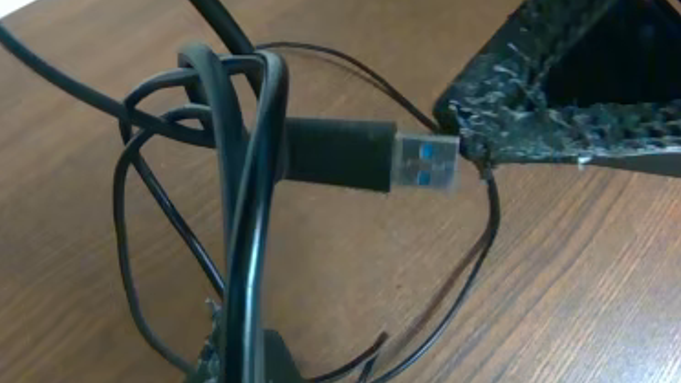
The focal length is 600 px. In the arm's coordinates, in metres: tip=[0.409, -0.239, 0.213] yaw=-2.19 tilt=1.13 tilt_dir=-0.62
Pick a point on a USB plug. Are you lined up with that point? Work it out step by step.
USB plug: pixel (376, 156)
Where the gripper would land, going straight down: (252, 360)
Offset right in the image ≈ 0.024 m
Offset up in the image ≈ 0.042 m
Image right, in the arm's axes = (cos(yaw), sin(yaw)) = (cos(-2.19), sin(-2.19)) = (-0.580, -0.814)
Image up, in the arm's axes = (-sin(yaw), cos(yaw)) = (0.814, -0.580)
Move = offset right × image right + offset up × image up = 0.024 × (-0.580, -0.814) + 0.042 × (0.814, -0.580) = (0.020, -0.044) m
New position = tip + move = (0.409, -0.239) + (0.020, -0.044) = (0.429, -0.283) m
Distance to move = √(0.020² + (-0.044)²) = 0.048 m
Lined up (within 0.02 m)? 0.048 ≥ 0.02, so no
